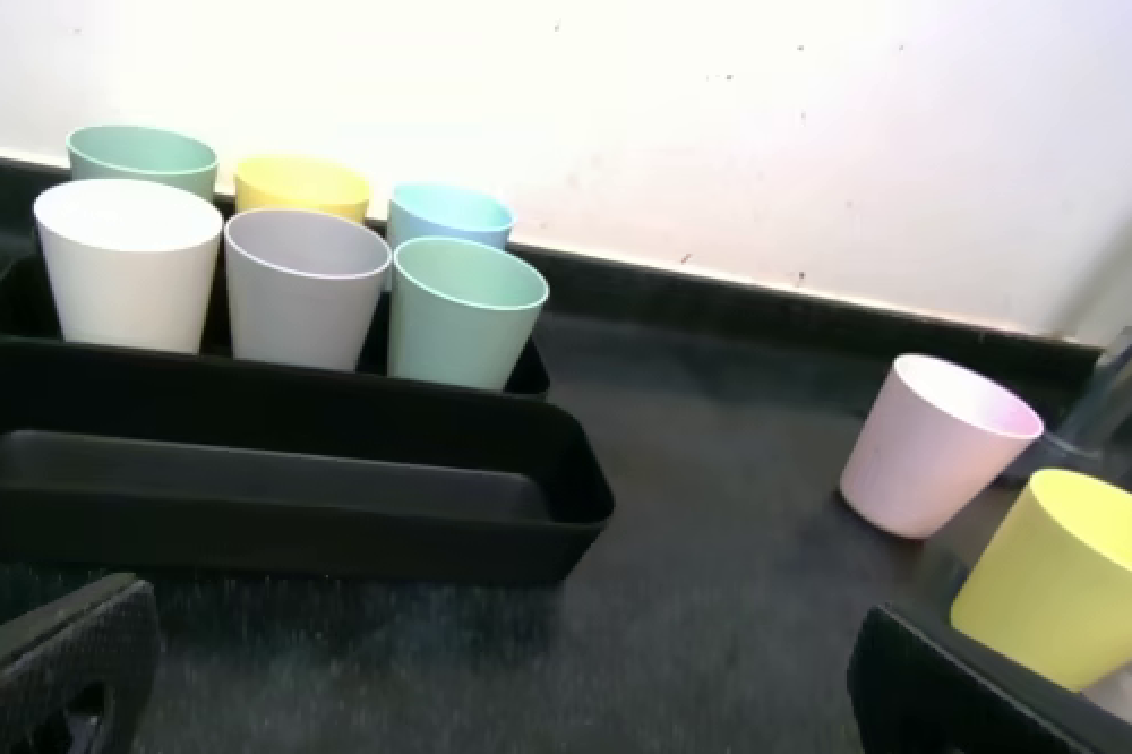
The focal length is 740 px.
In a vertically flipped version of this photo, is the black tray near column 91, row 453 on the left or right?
left
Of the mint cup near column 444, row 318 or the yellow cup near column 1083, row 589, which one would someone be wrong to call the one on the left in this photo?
the yellow cup
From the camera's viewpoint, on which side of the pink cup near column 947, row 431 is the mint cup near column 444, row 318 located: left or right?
left
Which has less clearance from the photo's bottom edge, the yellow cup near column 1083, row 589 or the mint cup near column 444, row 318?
the yellow cup
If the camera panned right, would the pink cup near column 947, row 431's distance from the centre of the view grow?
no
